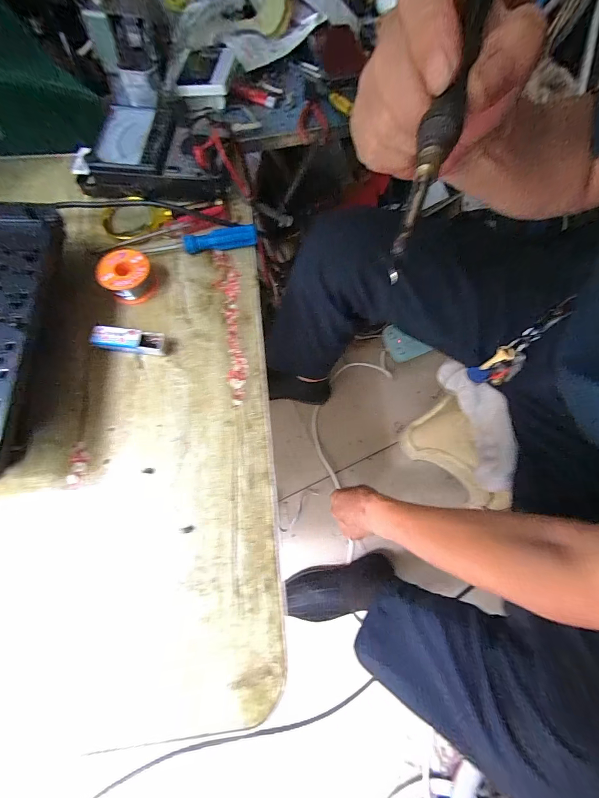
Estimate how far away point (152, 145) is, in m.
0.372
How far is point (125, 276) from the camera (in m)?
0.335
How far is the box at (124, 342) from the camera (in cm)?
32.9
